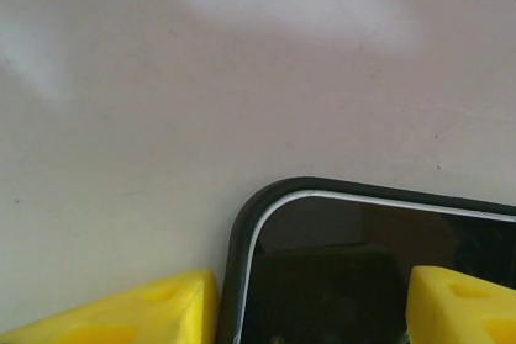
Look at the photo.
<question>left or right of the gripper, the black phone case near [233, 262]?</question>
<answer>left</answer>
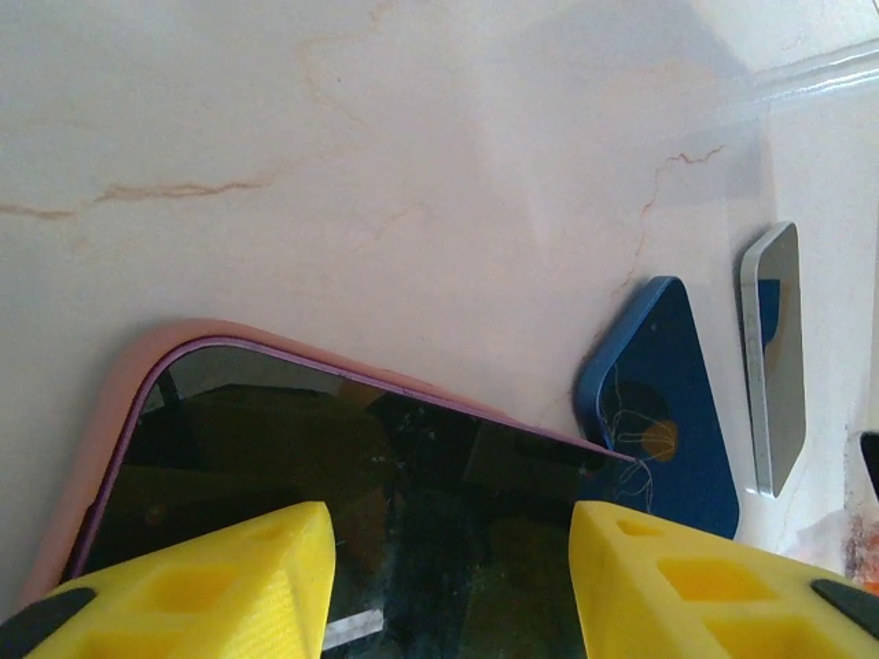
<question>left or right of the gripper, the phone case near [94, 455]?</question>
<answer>left</answer>
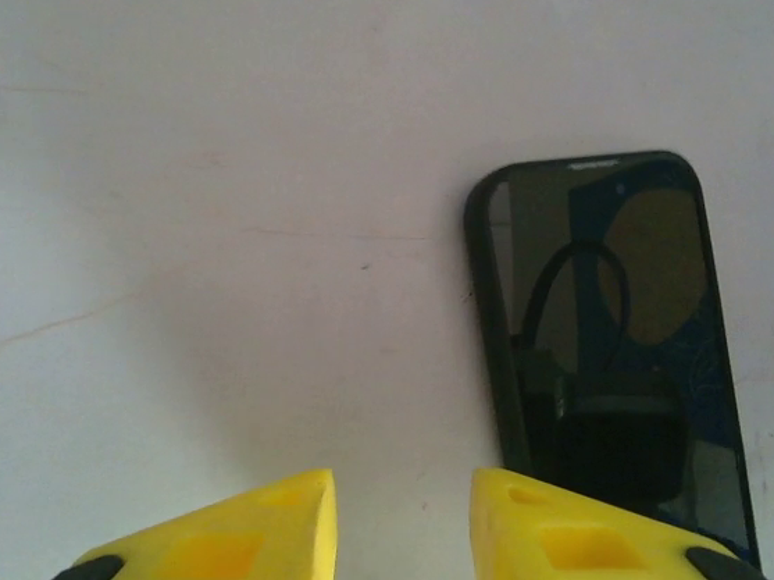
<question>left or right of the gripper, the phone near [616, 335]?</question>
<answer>right</answer>
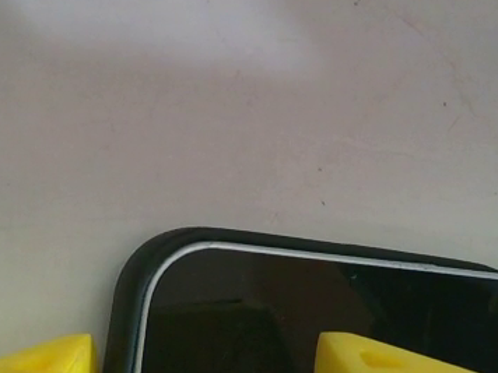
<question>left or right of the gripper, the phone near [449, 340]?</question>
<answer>right</answer>
